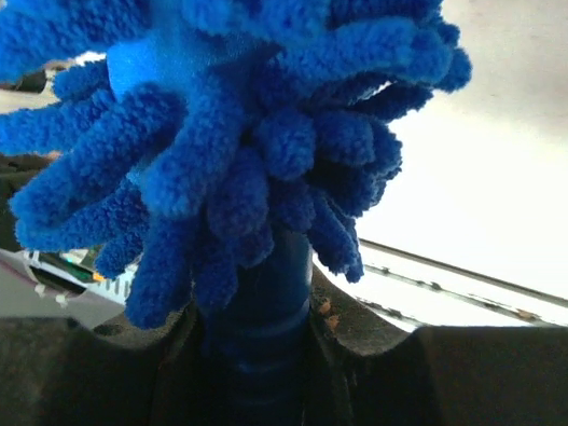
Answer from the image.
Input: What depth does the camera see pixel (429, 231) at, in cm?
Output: ~30.3 cm
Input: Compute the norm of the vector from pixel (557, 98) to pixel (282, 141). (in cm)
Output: ~26.1 cm
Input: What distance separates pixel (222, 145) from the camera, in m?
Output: ~0.066 m
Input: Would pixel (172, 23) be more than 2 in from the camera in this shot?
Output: yes
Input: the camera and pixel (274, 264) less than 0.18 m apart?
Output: yes
